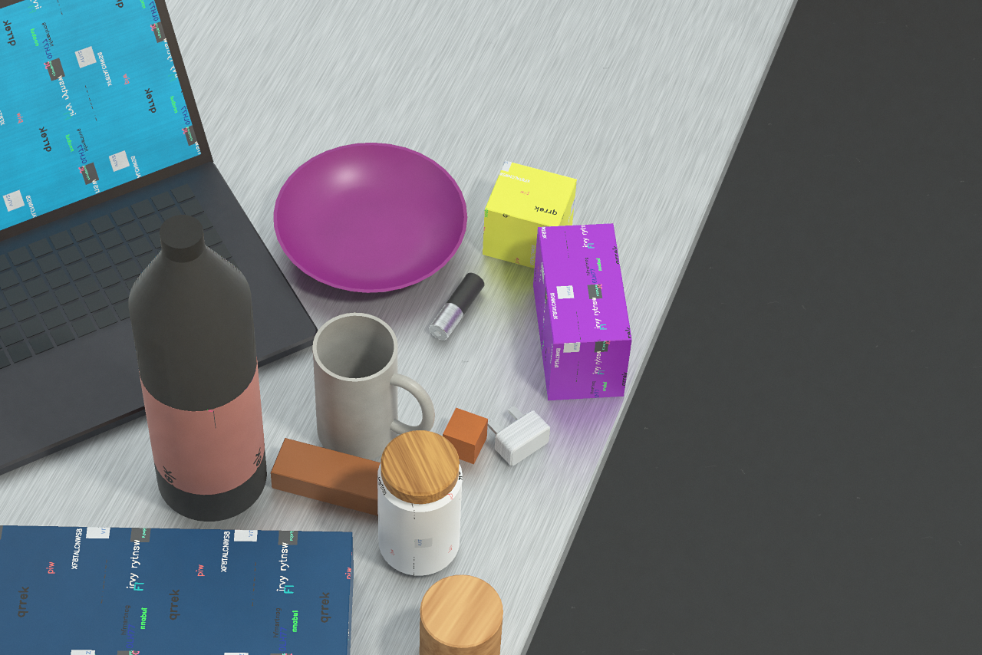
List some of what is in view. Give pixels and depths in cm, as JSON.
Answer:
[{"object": "box", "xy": [581, 311], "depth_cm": 177.6}, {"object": "mug", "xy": [364, 401], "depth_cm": 171.2}]

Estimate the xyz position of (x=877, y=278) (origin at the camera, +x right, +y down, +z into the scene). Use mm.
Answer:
(499, -64, 2838)

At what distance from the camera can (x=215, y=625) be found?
1.618 meters

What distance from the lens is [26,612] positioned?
1.619 meters

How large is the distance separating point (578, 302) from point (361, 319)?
18.1cm

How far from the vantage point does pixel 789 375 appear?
8.993 ft

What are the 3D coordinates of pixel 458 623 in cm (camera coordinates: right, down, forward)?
(-2.4, 21.7, 160.9)

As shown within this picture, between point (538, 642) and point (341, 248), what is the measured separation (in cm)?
76.0

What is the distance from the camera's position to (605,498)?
2.624 meters

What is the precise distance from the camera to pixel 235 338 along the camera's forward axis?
1571 millimetres

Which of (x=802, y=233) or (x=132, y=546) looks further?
(x=802, y=233)

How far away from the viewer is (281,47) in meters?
2.051

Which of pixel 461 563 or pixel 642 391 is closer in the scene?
pixel 461 563

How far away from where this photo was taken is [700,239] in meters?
2.866

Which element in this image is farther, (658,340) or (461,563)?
(658,340)

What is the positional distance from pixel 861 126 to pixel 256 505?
148.2cm

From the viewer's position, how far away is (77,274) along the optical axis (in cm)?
186.7

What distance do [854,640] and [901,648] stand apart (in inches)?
2.12
